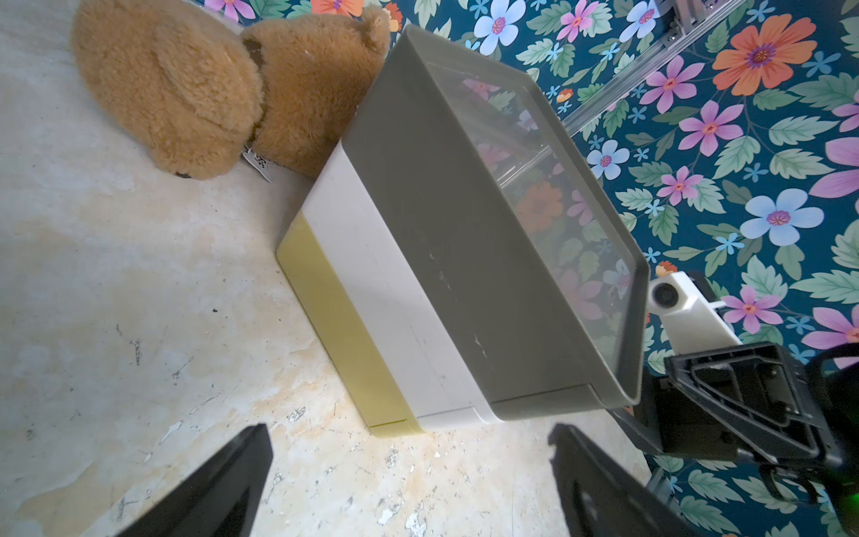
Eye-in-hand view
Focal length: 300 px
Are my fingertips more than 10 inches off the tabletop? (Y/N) N
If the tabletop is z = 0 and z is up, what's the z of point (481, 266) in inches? 7.5 inches
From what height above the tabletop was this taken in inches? 10.7 inches
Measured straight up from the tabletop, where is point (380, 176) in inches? 6.4 inches
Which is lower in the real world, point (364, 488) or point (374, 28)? point (364, 488)
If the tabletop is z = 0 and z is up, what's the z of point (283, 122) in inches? 2.8 inches
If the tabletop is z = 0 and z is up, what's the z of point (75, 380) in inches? 0.0 inches
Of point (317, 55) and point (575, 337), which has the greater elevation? point (575, 337)
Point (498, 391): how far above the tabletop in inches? 6.3 inches
